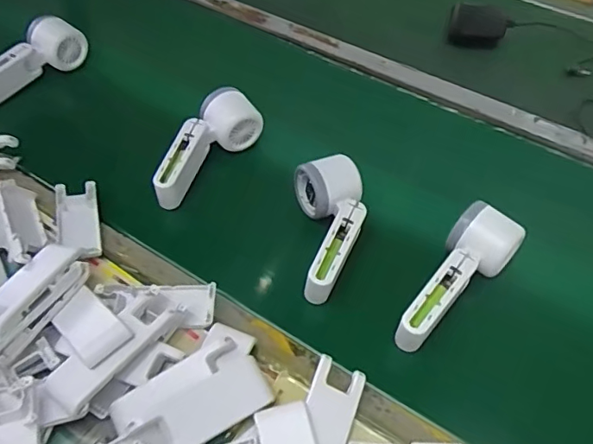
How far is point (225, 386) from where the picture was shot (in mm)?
397

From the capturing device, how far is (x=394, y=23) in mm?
820

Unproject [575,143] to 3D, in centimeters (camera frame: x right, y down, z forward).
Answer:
(34.5, -9.7, 65.6)

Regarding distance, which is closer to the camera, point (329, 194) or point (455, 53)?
point (329, 194)

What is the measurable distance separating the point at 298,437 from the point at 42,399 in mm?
188

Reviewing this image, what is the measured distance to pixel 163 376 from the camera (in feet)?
1.309

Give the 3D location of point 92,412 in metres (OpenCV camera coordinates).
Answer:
(-0.151, 0.140, 0.393)

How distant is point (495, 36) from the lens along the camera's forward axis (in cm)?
76.5

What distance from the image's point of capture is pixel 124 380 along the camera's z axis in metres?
0.407

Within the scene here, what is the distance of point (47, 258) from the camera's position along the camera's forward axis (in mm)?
456

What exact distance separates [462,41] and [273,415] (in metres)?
0.634

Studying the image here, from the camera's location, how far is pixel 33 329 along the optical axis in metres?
0.414

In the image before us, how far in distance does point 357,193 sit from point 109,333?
0.902 feet

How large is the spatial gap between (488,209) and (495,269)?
56mm

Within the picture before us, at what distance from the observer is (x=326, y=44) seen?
0.767 metres

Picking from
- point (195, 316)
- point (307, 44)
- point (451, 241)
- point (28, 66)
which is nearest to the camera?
point (195, 316)

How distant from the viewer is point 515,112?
69.1cm

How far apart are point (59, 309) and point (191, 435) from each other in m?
0.156

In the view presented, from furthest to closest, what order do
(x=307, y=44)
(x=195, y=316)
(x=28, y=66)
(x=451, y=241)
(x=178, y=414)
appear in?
(x=307, y=44) > (x=28, y=66) > (x=451, y=241) > (x=195, y=316) > (x=178, y=414)

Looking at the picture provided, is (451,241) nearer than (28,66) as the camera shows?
Yes

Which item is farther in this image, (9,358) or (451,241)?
(451,241)

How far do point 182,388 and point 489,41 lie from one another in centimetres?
66.9

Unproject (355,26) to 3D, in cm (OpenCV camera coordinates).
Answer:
(9.1, -30.4, 81.2)
